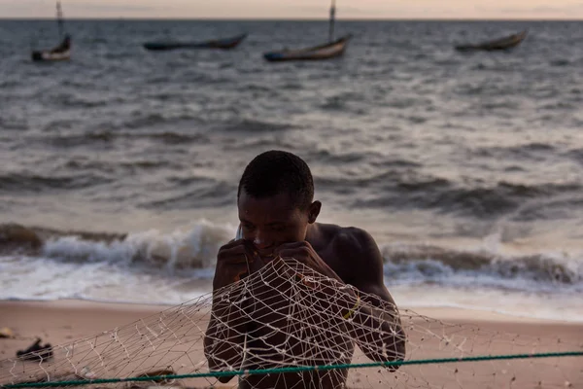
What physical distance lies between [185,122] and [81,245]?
34.8 feet

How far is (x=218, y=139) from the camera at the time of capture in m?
16.1

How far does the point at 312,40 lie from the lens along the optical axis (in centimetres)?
7269

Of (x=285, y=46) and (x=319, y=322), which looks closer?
(x=319, y=322)

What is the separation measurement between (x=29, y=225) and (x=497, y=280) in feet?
20.1

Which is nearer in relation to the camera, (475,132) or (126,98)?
(475,132)

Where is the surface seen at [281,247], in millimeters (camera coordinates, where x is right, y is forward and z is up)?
(-35, 2258, -182)

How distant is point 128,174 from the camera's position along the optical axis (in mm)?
12367

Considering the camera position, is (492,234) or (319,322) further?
(492,234)

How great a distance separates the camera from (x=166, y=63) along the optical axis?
39938 mm

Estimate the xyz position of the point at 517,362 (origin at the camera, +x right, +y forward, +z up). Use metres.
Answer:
(1.62, 4.69, -1.20)

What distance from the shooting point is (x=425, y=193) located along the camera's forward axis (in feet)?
36.0

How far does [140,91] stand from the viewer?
25.4 meters

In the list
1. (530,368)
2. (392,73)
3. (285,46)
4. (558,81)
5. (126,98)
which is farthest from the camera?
(285,46)

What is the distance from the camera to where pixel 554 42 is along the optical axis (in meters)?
58.6

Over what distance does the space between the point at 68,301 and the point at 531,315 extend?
166 inches

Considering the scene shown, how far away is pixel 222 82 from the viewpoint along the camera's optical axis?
29094 mm

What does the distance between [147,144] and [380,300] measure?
44.2 ft

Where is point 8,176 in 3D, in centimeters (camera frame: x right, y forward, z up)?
(-508, 1175, 32)

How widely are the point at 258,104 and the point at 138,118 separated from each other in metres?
4.60

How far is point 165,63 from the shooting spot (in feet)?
131

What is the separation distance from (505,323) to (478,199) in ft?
16.7

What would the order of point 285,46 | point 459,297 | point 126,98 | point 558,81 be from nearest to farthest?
point 459,297, point 126,98, point 558,81, point 285,46
